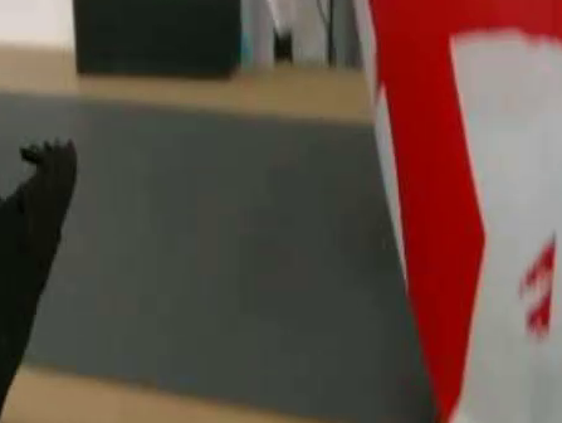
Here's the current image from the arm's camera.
Prompt: Compute the norm of the vector from the surface at <57, 200> to the surface at <140, 100>. Tell me briefly.
Response: It comes to 23.1 inches.

Prompt: Is the camera closer to the surface at <57, 200> than to the surface at <509, 193>?
Response: Yes

Prompt: For the log: distance between the surface at <269, 280> and the surface at <472, 79>? Tell me briefly.
Response: I get 7.6 inches.

Prompt: Can you tell if the surface at <472, 79> is closer to the camera than the surface at <140, 100>?
Response: Yes

Prompt: Could you estimate how far the surface at <269, 280> is from the camera? Tell me briefly.
Response: Approximately 13.8 inches.

Prompt: Need depth of the surface at <475, 339> from the camera. Tell me briefly.
Response: Looks like 7.6 inches.

Prompt: what's the real distance the surface at <465, 74> to the surface at <509, 193>
Tell me briefly.
Response: About 1.1 inches.

Prompt: How far into the scene is the surface at <465, 74>, counting from the camera? Tell me briefly.
Response: Roughly 7.0 inches.

